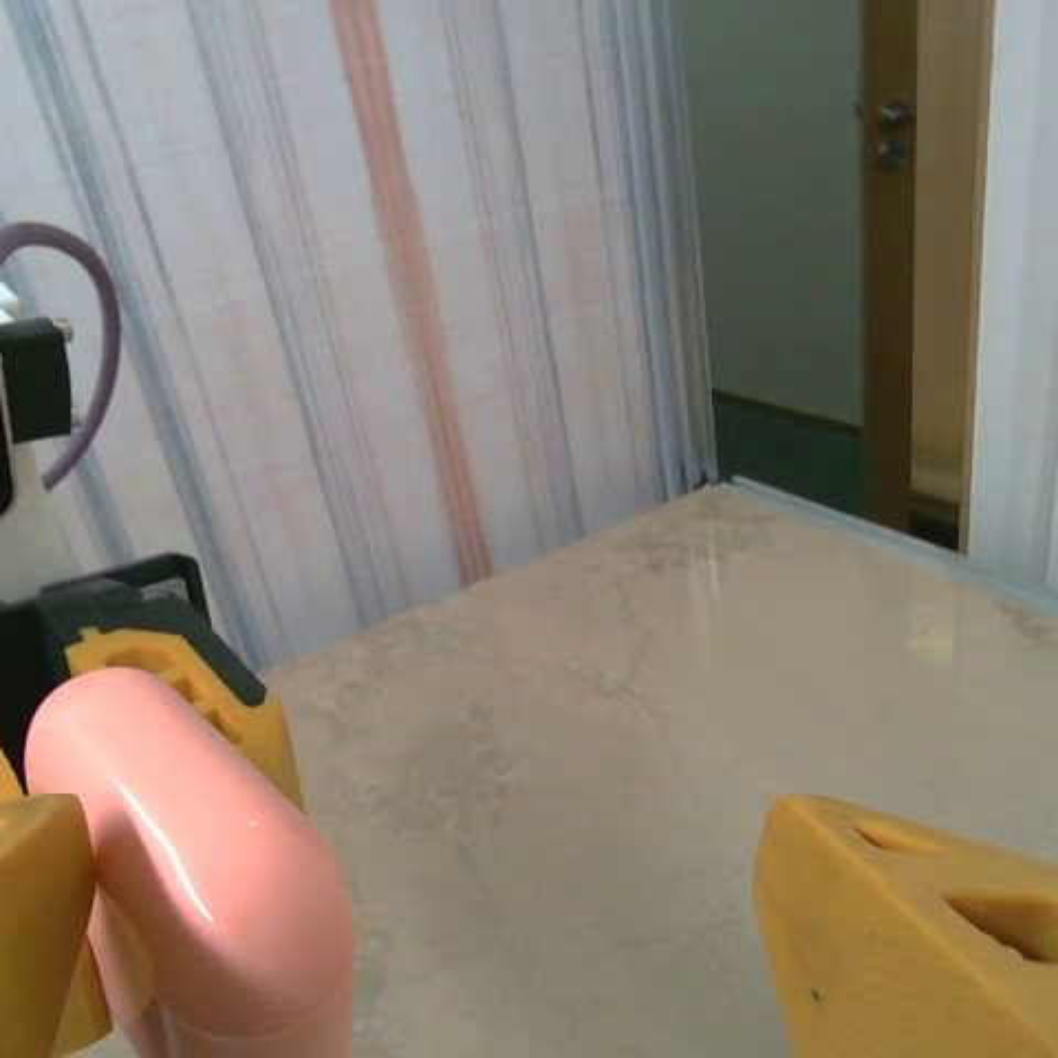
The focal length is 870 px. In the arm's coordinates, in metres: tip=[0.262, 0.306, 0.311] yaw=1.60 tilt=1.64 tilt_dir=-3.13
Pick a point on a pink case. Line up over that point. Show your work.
Pink case: pixel (195, 862)
Going straight down, the gripper lands: below the picture
Offset right in the picture ≈ -0.022 m
Offset up in the picture ≈ -0.007 m, after correcting for the viewing angle (in raw pixels, the point is above the landing spot)
Picture right, in the arm's axes = (cos(yaw), sin(yaw)) = (cos(1.60), sin(1.60)) = (-0.029, 1.000)
Picture up, in the arm's axes = (-sin(yaw), cos(yaw)) = (-1.000, -0.029)
Move = offset right · picture right + offset up · picture up = -0.022 · (-0.029, 1.000) + (-0.007) · (-1.000, -0.029) = (0.008, -0.022) m
Goal = tip + move = (0.262, 0.306) + (0.008, -0.022) = (0.270, 0.284) m
Length of the move = √(0.008² + (-0.022)²) = 0.023 m
Lined up before the move (within 0.02 m)? 0.023 ≥ 0.02, so no
